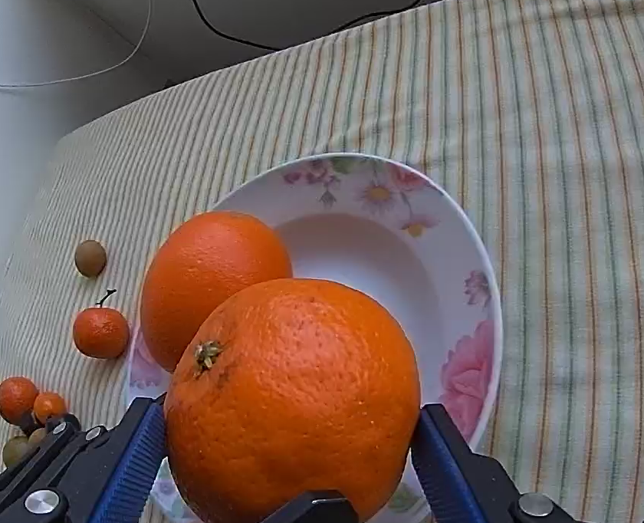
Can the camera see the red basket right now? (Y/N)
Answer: N
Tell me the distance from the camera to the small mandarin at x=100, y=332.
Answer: 0.258 meters
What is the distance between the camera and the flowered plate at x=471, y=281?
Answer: 0.152 meters
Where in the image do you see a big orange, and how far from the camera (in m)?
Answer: x=294, y=396, 0.091 meters
